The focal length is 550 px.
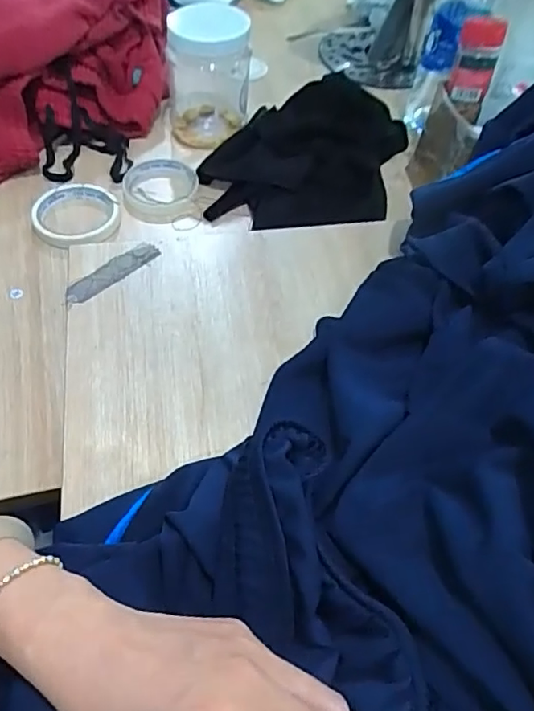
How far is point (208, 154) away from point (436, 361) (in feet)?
1.39

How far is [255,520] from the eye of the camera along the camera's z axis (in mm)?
307

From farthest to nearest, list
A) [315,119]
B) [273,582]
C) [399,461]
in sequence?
[315,119], [399,461], [273,582]

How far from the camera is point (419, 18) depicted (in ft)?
2.67

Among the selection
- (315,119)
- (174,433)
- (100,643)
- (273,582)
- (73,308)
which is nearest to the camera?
(100,643)

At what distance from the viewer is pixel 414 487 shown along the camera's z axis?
13.97 inches

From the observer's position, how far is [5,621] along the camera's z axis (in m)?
0.22

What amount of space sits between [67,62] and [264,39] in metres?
0.35

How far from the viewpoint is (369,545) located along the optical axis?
0.33m

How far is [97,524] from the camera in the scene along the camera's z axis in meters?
0.35

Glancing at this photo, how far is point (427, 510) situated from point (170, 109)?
0.64 m

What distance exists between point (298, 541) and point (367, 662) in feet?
0.25

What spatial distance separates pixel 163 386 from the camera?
447 millimetres

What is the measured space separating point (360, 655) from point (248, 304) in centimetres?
30.7

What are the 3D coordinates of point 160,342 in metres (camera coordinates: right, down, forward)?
(-0.097, -0.006, 0.478)

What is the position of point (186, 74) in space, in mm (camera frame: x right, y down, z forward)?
(-113, -351, 754)

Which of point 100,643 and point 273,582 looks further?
point 273,582

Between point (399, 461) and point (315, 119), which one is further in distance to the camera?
point (315, 119)

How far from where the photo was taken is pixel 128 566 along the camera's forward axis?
32.5cm

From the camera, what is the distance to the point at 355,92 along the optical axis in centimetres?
69.6

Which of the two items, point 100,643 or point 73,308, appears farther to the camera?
point 73,308

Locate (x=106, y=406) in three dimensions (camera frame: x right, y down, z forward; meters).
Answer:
(-0.131, 0.045, 0.427)

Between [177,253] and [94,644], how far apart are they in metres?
0.40
